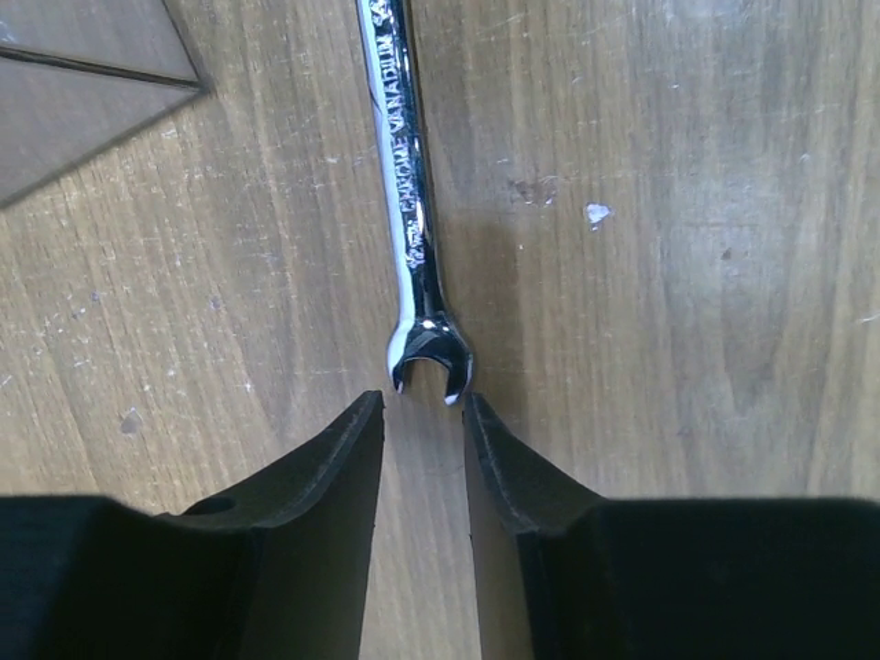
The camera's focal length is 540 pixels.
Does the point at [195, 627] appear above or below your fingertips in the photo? below
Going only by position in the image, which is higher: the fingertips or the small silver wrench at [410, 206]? the small silver wrench at [410, 206]
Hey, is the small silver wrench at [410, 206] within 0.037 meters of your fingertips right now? nope
